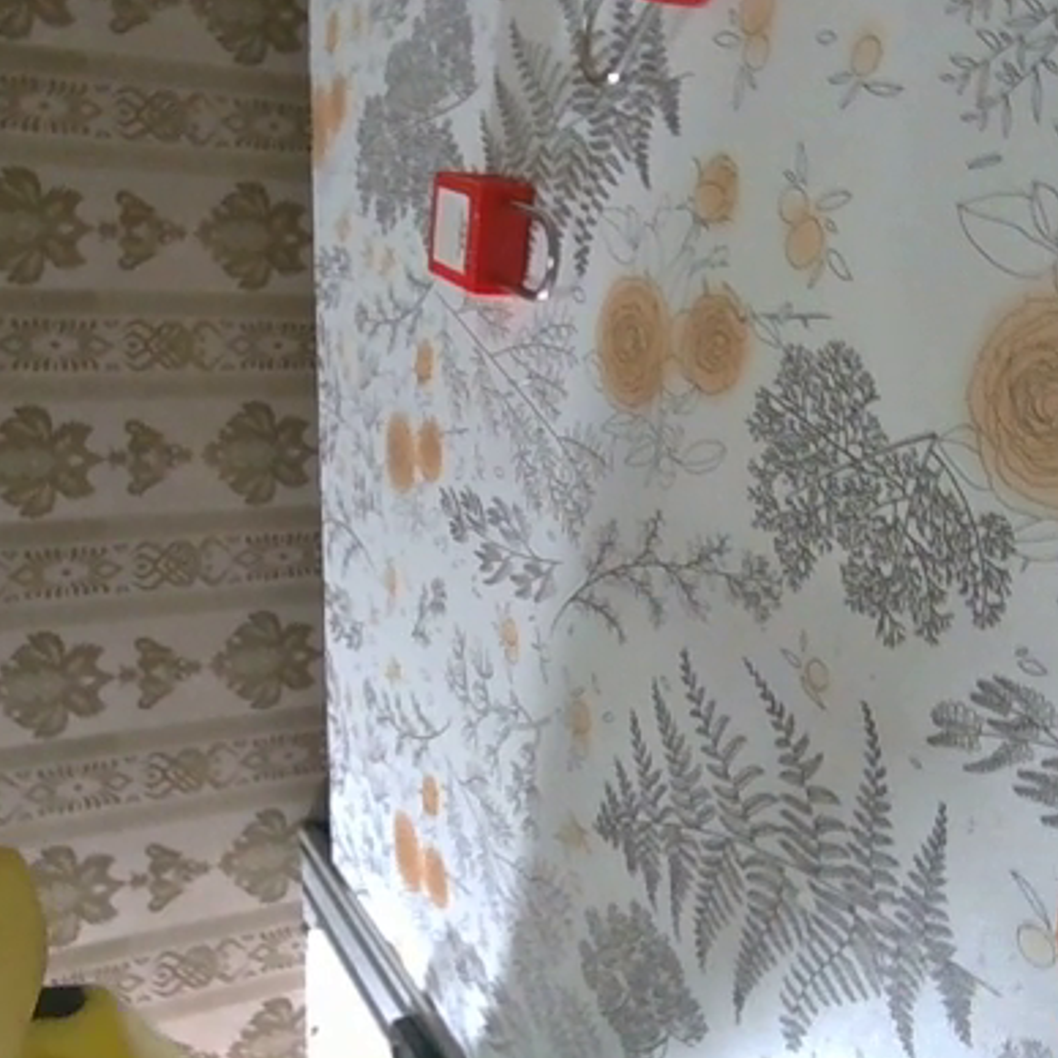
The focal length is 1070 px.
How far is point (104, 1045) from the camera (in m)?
0.138
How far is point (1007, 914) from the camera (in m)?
0.208
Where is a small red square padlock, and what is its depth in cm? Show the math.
Position in the image: (486, 214)
Endpoints: (489, 296), (498, 179)
Size in pixels = sqrt((498 - 489)^2 + (296 - 179)^2) = 117 px
Actual size: about 4.0 cm
Depth = focal length * actual size / size in pixels = 1070 * 4.0 / 117 = 36.6 cm
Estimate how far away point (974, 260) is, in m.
0.207
